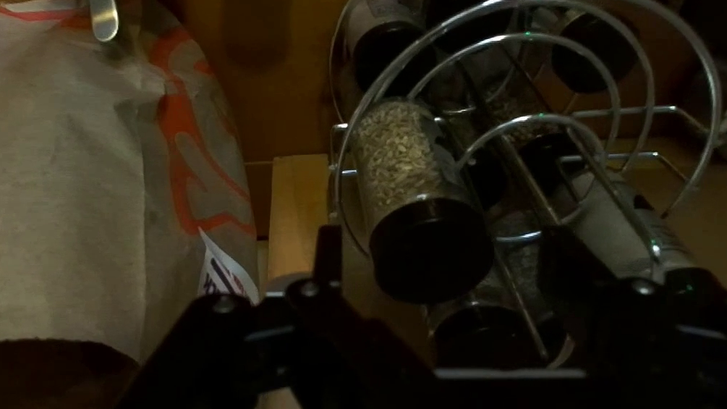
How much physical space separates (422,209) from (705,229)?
287 millimetres

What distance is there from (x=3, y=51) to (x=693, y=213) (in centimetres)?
44.6

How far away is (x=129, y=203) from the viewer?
0.629 ft

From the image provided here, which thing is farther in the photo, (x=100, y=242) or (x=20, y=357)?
(x=20, y=357)

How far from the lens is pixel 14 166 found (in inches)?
7.16

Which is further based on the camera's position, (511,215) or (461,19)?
(511,215)

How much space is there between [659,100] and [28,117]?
0.436 metres

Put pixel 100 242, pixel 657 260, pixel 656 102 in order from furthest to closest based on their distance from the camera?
1. pixel 656 102
2. pixel 657 260
3. pixel 100 242

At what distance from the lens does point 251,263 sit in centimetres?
27.9

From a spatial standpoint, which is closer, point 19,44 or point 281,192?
point 19,44

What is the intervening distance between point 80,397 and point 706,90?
46.2cm

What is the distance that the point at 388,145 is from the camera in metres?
0.212

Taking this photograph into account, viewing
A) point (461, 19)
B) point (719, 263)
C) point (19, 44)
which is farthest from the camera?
point (719, 263)

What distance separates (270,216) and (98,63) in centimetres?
15.9

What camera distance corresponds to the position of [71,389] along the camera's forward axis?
251 millimetres

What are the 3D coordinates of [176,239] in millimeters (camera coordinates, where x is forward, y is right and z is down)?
(205, -73, 13)

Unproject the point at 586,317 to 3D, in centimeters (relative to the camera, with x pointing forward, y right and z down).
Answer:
(13.6, 5.6, 2.8)

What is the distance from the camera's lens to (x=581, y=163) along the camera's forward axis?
10.96 inches

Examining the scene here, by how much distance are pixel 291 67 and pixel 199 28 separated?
0.223 feet

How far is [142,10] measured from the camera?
1.031 feet

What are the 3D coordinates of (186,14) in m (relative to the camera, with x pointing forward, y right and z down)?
(0.350, -0.119, -0.128)

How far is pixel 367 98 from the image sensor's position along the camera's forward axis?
9.01 inches

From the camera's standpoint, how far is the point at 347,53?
296mm
